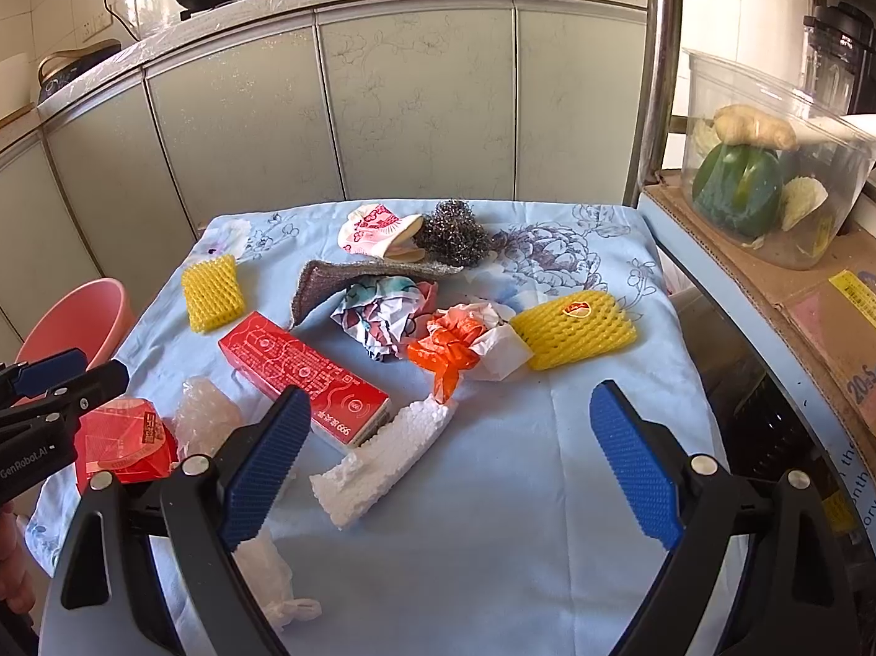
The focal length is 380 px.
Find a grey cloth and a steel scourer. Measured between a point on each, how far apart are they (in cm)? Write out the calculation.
Grey cloth: pixel (350, 275), depth: about 23.9 cm
Steel scourer: pixel (452, 238), depth: about 31.8 cm
Gap in the image plane: about 7.3 cm
Depth gap = 31.8 - 23.9 = 7.9 cm
Total distance = sqrt(gap in the image plane^2 + depth gap^2) = sqrt(7.3^2 + 7.9^2) = 10.8 cm
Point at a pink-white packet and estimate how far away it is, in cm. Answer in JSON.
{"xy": [375, 232], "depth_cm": 32.4}
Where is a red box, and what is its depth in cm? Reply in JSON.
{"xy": [300, 375], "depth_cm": 22.3}
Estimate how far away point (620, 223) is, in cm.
35.8
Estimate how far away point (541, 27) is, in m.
0.65
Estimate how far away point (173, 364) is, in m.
0.25
